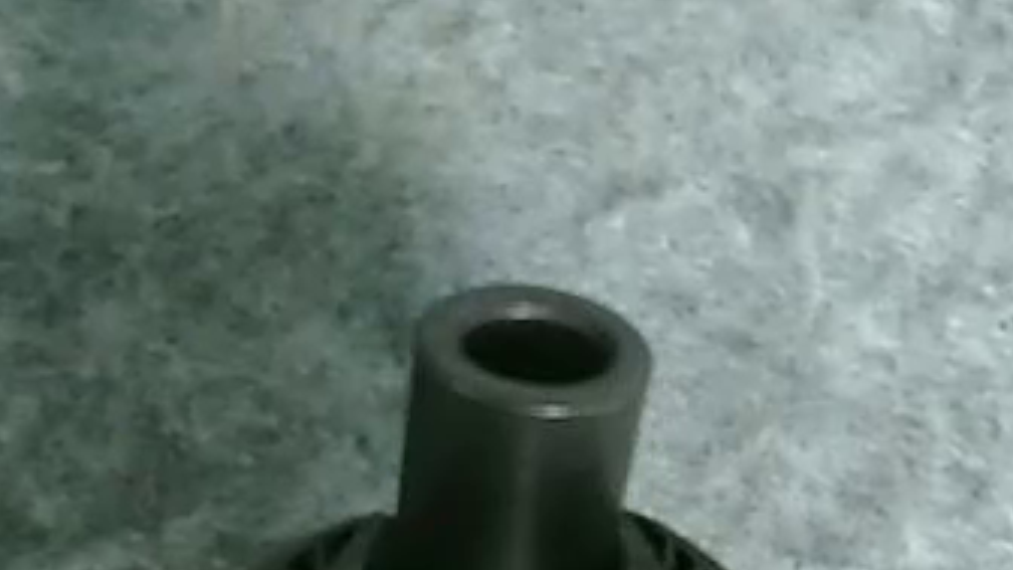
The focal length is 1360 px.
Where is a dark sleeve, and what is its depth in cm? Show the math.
Position in the image: (526, 481)
Endpoints: (399, 502), (620, 529)
Size in the image = √((620 − 399)² + (529 − 502)²) = 223 px
Physical size ≈ 1.9 cm
Depth = focal length × physical size / size in the image = 1360 × 1.9 / 223 = 11.6 cm
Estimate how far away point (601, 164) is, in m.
0.165
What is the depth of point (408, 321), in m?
0.156
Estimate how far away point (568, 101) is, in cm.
16.6
